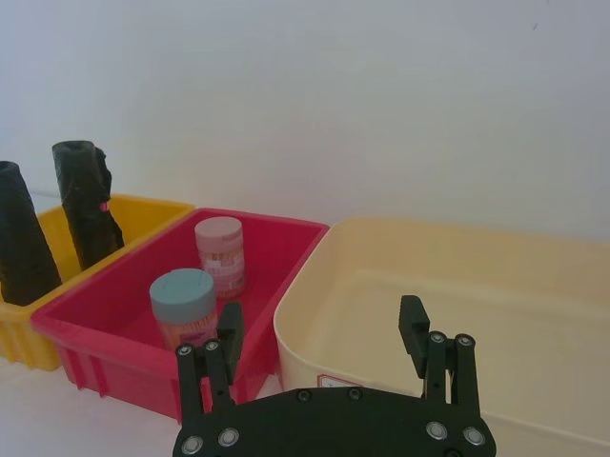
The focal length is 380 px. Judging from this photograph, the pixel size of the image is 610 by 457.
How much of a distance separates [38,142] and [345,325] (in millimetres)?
654

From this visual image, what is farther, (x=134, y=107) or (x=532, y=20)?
(x=134, y=107)

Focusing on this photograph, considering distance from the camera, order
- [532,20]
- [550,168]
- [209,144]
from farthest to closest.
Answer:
[209,144] → [550,168] → [532,20]

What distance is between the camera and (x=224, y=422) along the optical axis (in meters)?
0.106

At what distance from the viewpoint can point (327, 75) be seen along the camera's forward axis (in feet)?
1.484

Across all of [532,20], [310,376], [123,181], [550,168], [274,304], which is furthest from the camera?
[123,181]

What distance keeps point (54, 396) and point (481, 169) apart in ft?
1.583

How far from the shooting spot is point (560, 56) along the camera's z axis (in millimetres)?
370

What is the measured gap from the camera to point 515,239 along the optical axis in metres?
0.408

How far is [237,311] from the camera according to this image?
165 mm

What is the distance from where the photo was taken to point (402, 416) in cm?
10.6

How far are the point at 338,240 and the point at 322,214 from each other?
120 millimetres

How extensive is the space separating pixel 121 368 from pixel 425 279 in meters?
0.336

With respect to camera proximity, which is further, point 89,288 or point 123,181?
point 123,181

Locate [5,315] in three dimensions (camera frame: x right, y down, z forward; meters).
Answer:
(-0.240, 0.069, 0.295)

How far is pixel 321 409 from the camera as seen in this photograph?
10.9 cm

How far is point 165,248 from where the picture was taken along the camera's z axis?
42.1cm

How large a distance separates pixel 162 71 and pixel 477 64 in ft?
1.359

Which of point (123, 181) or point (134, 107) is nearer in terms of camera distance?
point (134, 107)

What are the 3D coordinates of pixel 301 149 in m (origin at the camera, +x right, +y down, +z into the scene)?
(-0.007, -0.107, 0.511)

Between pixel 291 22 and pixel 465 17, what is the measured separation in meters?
0.192

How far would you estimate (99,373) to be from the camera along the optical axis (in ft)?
0.941

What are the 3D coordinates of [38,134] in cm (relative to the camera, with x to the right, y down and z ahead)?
(-48.1, -16.9, 66.6)
